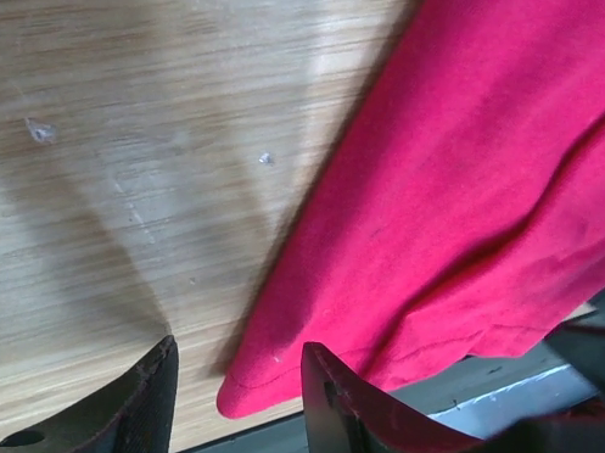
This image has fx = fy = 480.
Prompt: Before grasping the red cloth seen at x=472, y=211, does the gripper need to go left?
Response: no

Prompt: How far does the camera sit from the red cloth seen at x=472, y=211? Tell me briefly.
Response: Roughly 142 mm.

